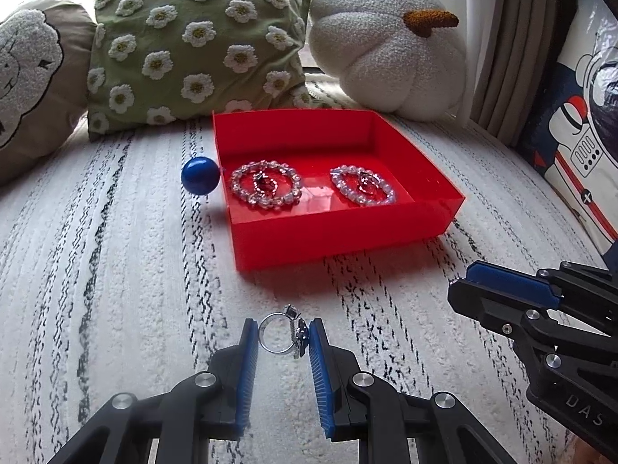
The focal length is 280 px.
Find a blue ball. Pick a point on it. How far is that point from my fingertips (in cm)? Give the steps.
Where the fingertips would meet: pixel (277, 330), depth ≈ 13.1 cm
Blue ball: pixel (200, 174), depth ≈ 21.1 cm
Ahead = object depth - fingertip depth = 21.1 - 13.1 = 8.0 cm
Right of the fingertips ≈ -6.3 cm
Down from the fingertips ≈ -10.3 cm
Total distance = √(ahead² + right² + down²) = √(8.0² + (-6.3)² + (-10.3)²) = 14.5 cm
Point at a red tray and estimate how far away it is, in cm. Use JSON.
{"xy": [324, 234], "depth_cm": 18.6}
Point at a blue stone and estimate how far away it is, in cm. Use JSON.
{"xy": [300, 333], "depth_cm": 11.8}
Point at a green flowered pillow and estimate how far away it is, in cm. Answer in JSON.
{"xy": [199, 41], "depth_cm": 28.0}
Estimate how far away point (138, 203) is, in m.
0.249
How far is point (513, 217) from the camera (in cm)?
27.7
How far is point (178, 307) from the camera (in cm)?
18.3
